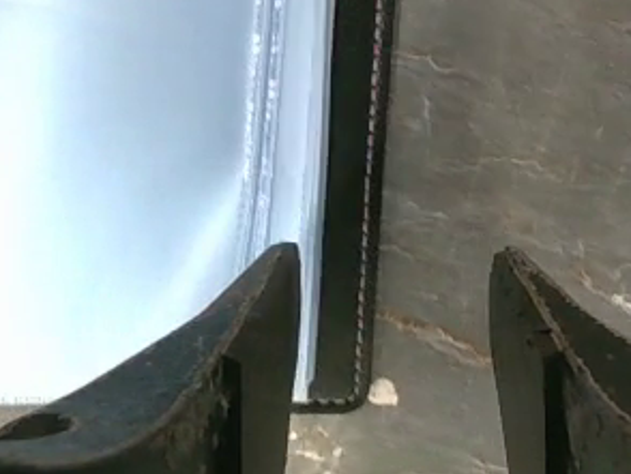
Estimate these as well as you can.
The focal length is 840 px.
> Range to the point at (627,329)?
0.178 m.
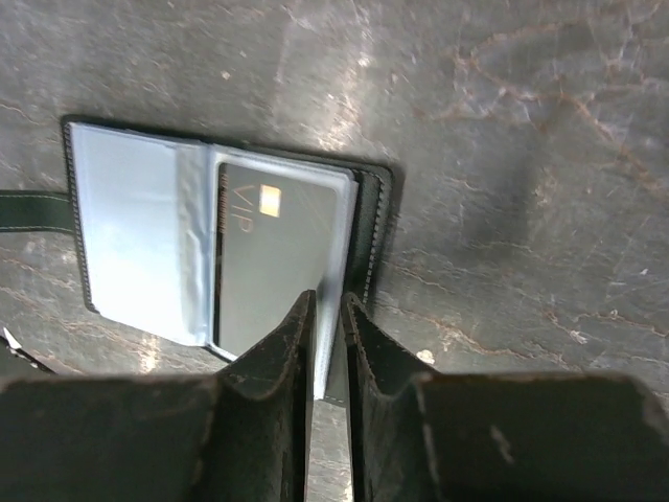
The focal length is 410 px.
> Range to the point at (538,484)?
0.029 m.
